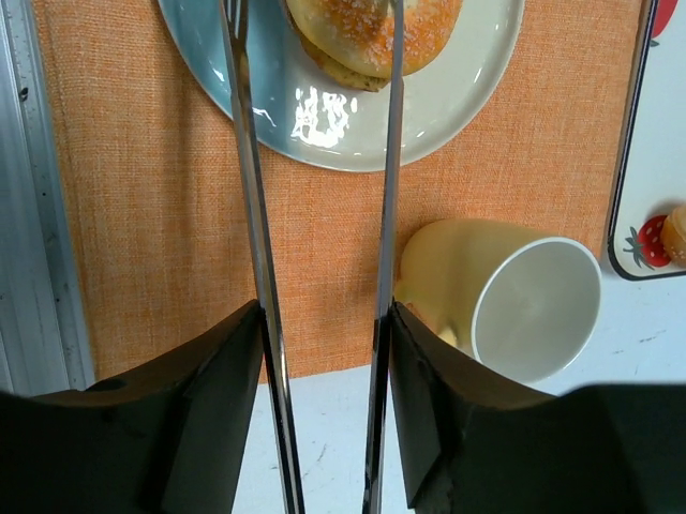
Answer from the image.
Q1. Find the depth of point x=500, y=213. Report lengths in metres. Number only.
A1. 0.300

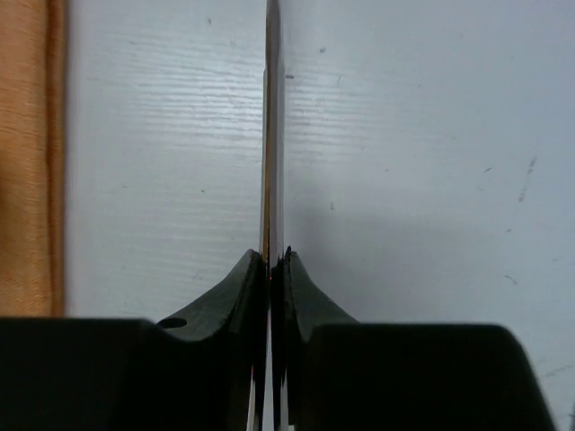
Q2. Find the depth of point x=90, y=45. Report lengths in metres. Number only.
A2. 0.187

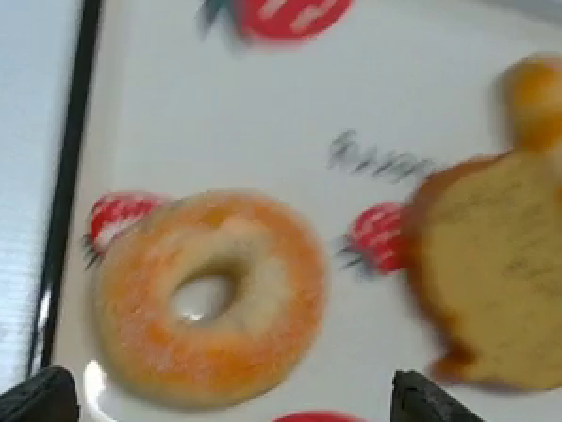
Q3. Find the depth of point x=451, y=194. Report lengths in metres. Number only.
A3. 0.346

